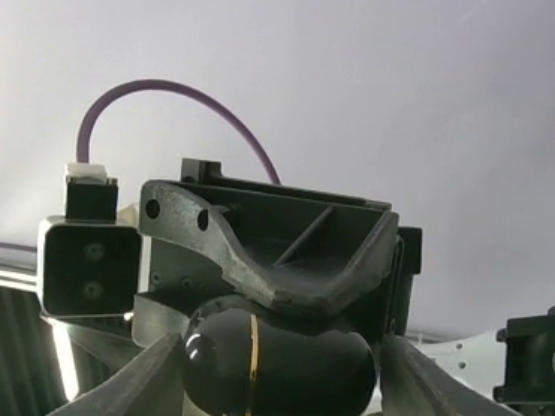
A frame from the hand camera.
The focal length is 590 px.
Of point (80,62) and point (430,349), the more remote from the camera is point (80,62).
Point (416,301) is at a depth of 81 cm.
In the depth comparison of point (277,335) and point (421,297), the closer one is point (277,335).
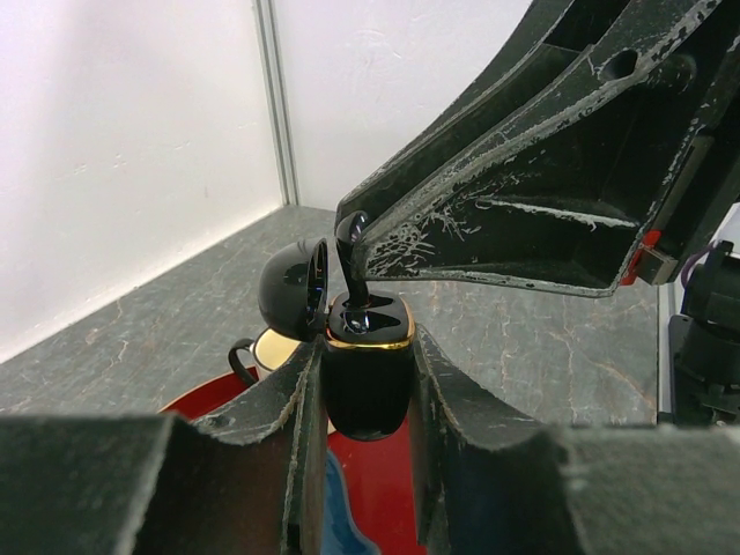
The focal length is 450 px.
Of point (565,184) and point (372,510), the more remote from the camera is point (372,510).
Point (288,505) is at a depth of 7 cm.
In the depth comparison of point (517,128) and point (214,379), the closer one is point (517,128).
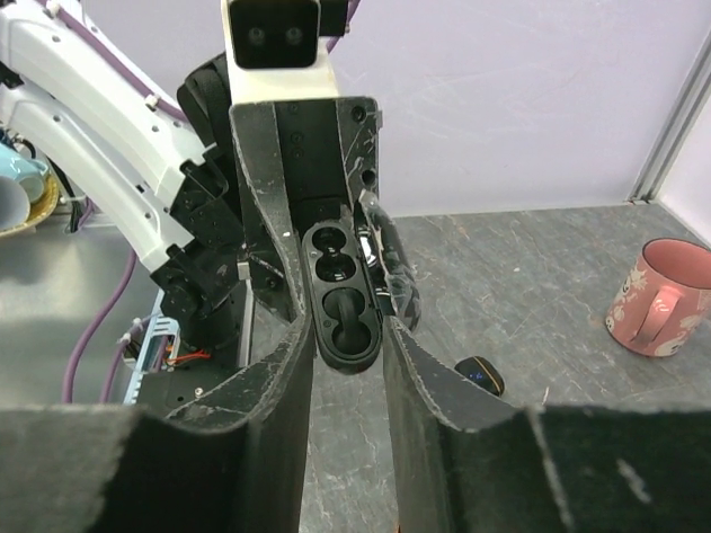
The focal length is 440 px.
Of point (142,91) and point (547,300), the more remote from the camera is point (547,300).
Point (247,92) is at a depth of 22 cm.
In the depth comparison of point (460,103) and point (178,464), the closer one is point (178,464).
